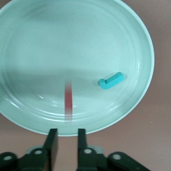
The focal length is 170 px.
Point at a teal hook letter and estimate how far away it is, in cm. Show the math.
Pixel: (111, 81)
Opposite edges: (99, 85), (124, 76)
Span in pixels = √((124 − 99)² + (85 − 76)²) = 27 px
Real span ≈ 3.4 cm
Distance = focal length × real span / span in pixels = 170 × 3.4 / 27 = 21.4 cm
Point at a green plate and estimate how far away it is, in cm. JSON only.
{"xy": [63, 24], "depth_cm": 18.2}
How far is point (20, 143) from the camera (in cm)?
29.0
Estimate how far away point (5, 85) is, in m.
0.208
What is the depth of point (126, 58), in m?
0.209
